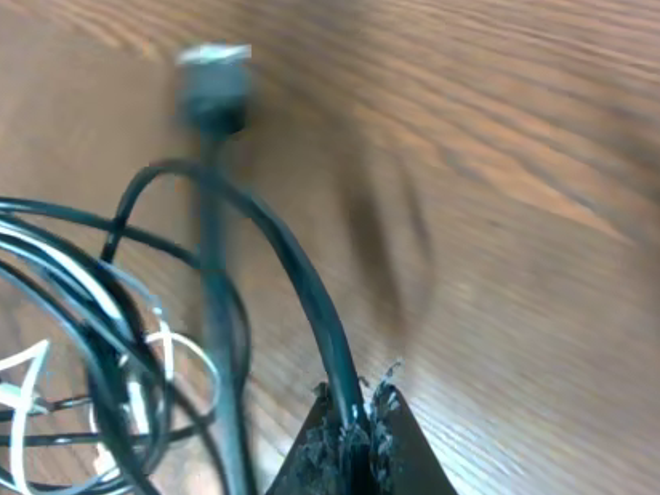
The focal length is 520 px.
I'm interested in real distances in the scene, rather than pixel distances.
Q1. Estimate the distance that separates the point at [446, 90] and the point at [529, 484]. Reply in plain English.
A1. 0.208m or so.

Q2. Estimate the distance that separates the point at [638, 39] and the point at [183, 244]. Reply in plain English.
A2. 0.289m or so.

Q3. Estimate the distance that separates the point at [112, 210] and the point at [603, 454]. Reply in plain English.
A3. 0.344m or so.

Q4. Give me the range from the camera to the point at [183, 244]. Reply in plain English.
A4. 0.348m from the camera.

